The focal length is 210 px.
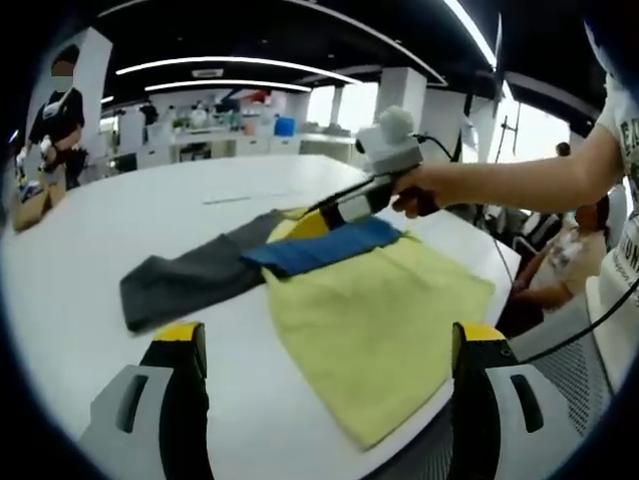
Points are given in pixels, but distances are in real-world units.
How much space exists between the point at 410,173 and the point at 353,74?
6.04 m

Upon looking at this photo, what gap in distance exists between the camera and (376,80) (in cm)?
421.0

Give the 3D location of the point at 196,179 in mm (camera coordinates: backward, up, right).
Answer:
(-638, 210, -437)

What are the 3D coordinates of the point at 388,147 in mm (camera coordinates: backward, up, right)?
(-214, 104, 77)

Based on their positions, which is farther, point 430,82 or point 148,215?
point 430,82

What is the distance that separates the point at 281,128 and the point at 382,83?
9.681 feet

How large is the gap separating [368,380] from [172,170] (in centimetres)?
98.8

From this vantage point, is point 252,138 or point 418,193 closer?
point 418,193

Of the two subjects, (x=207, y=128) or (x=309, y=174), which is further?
(x=207, y=128)

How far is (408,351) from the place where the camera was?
201mm

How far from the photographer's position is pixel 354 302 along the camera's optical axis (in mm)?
264

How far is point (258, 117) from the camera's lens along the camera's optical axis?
2167 millimetres

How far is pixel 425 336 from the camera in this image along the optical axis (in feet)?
0.72

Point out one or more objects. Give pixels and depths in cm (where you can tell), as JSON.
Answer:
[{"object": "white table", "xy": [88, 250]}, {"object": "mesh chair", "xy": [591, 371]}, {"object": "blue sleeve", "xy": [319, 248], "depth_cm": 35.4}, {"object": "thin strip", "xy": [228, 199], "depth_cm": 50.2}, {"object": "grey sleeve", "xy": [189, 280], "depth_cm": 24.3}]

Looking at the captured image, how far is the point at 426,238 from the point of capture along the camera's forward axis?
450mm

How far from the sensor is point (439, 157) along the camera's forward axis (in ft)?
12.71

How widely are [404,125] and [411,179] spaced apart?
0.06 metres

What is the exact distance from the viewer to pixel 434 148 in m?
3.92
